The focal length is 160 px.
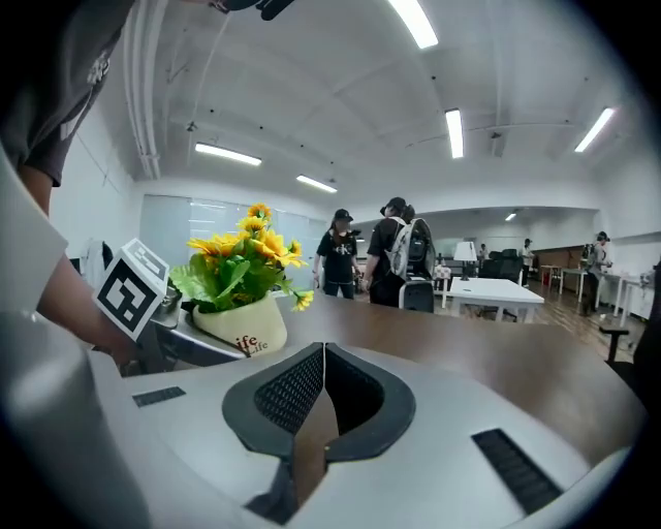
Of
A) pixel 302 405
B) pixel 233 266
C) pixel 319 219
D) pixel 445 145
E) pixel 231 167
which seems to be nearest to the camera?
pixel 302 405

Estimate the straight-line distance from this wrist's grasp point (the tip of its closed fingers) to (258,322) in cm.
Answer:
11.1

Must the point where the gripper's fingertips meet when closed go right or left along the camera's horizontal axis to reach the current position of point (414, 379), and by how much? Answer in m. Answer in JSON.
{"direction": "right", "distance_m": 0.049}

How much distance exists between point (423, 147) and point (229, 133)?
14.116ft

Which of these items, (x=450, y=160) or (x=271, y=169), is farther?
(x=271, y=169)

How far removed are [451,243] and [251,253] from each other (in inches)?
182.94

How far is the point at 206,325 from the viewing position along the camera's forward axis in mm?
154

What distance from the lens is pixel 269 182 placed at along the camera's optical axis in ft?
12.886

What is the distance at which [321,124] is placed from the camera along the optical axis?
8.675 feet

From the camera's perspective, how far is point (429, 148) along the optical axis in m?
2.711

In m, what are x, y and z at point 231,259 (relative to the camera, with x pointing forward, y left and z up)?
(0.166, 0.112, 0.008)

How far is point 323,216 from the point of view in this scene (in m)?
5.344

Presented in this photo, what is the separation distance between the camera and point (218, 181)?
301.8cm

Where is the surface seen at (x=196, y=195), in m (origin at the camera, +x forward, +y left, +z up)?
(2.718, 2.947, 1.591)

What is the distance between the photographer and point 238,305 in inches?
7.03

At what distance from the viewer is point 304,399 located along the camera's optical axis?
7.8cm

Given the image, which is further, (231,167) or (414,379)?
(231,167)

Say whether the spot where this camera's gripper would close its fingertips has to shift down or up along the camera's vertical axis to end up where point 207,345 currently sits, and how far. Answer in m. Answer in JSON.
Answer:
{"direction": "down", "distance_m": 0.034}

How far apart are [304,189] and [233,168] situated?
221.1 cm

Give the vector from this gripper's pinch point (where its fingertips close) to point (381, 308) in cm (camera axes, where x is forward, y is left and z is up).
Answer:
(54.5, -24.3, -13.2)

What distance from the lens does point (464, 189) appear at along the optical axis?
2.854 m

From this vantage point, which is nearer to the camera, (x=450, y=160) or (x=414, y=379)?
(x=414, y=379)

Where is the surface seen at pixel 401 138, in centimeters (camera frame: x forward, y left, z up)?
(277.9, -167.7, 291.2)

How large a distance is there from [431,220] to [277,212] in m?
4.234

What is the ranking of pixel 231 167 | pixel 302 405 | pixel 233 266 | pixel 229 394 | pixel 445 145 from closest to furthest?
pixel 229 394 → pixel 302 405 → pixel 233 266 → pixel 445 145 → pixel 231 167

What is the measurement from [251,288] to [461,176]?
4.865 metres

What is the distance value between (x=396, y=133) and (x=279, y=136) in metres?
2.644
